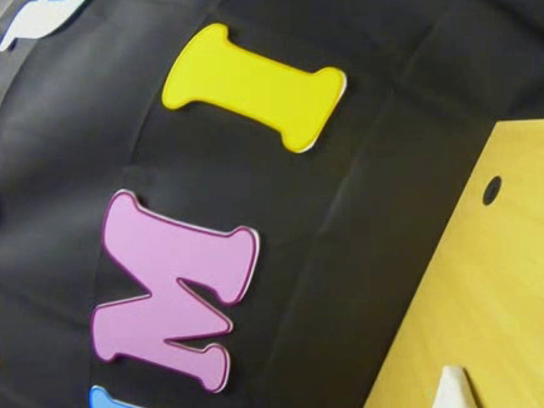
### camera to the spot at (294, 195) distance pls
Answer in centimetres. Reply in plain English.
Along the camera's viewing axis, the spot at (294, 195) is 69.7 cm out.

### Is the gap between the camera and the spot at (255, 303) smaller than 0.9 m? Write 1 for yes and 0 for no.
1

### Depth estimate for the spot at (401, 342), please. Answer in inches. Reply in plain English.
The distance from the camera to the spot at (401, 342) is 26.5 in.

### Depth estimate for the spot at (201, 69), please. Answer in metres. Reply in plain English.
Along the camera's viewing axis, the spot at (201, 69) is 0.692 m out.

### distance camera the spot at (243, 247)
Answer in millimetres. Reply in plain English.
The spot at (243, 247) appears at a camera distance of 696 mm.

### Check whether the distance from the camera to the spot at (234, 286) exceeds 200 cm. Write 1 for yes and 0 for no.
0

